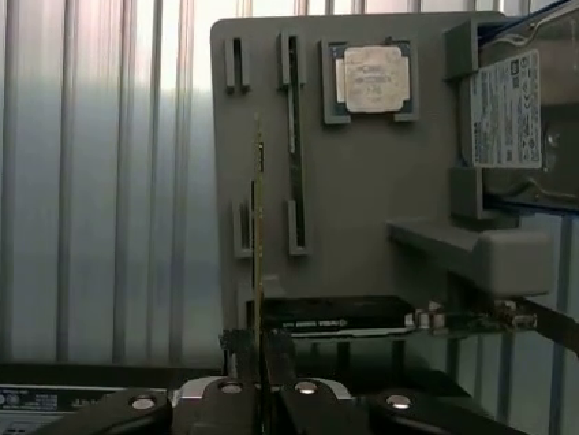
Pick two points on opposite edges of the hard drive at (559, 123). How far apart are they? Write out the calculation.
Real span ≈ 10.0 cm
Endpoints: (554, 6), (564, 210)
Apparent span = √((564 − 554)² + (210 − 6)²) = 204 px
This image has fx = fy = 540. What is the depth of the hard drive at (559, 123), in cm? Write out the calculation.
Depth = focal length × real span / apparent span = 540 × 10.0 / 204 = 26.5 cm
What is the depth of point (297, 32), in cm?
36.2
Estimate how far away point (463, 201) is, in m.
0.352
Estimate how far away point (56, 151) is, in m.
0.370
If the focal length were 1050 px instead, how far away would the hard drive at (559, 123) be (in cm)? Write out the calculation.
Depth = focal length × real span / apparent span = 1050 × 10.0 / 204 = 51.5 cm
